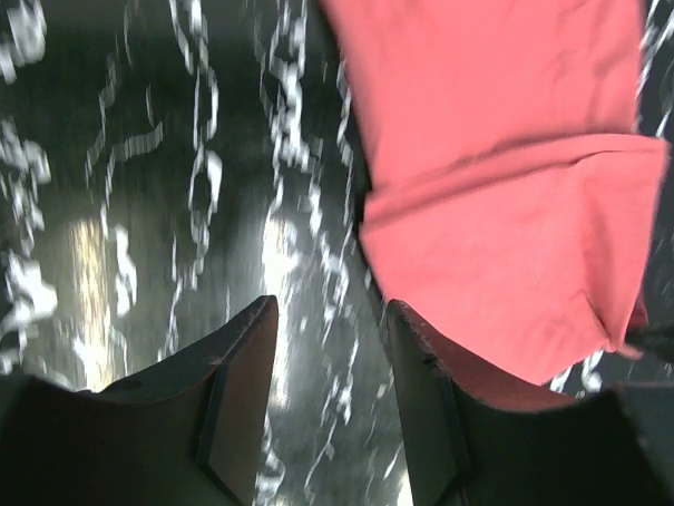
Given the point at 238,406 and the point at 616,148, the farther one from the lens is the point at 616,148.
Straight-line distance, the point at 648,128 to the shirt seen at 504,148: 17.3 cm.
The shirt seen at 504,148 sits 33.9 cm from the camera.
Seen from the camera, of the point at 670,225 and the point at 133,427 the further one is the point at 670,225.
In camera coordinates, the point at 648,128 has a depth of 39.8 cm.
